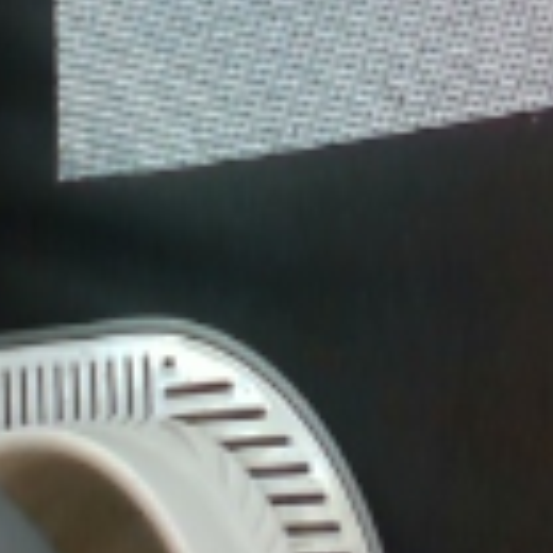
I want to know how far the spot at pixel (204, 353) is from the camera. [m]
It's about 0.382 m away.
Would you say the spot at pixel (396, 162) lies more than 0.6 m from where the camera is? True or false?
false
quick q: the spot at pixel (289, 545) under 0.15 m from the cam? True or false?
false
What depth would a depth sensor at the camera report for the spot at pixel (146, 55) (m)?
Roughly 0.416 m from the viewpoint.
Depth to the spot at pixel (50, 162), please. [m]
Looks like 0.418 m.
